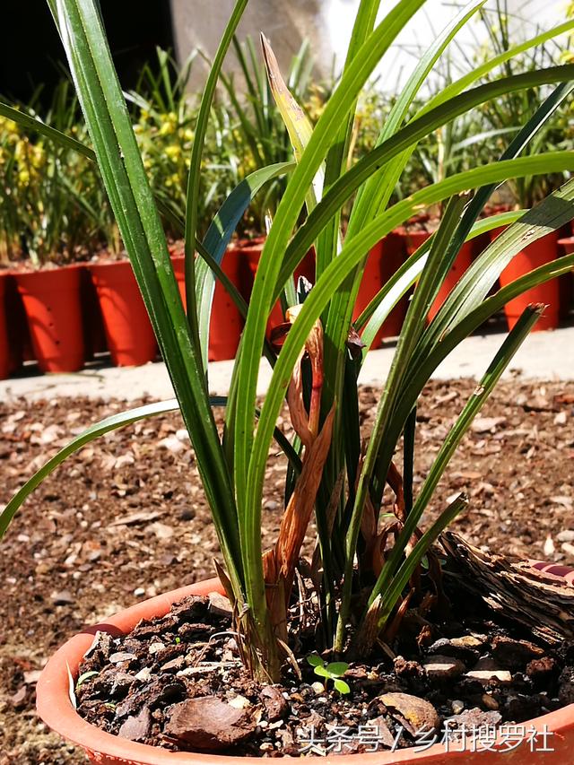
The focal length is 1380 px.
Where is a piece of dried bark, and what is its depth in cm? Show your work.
Location: (210, 723)
Endpoints: (169, 721), (256, 726)
Size in the image = √((256 - 169)² + (726 - 721)²) = 87 px
True size ≈ 4.9 cm
Depth = focal length × true size / size in the image = 1380 × 4.9 / 87 = 77.7 cm
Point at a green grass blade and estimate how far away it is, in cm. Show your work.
Location: (452, 446)
Endpoints: (369, 602), (538, 306)
Size in the image = √((538 - 369)² + (602 - 306)²) = 341 px
True size ≈ 19.8 cm
Depth = focal length × true size / size in the image = 1380 × 19.8 / 341 = 80.1 cm
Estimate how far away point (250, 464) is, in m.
0.763
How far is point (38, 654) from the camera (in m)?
1.159
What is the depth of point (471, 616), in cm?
86.6
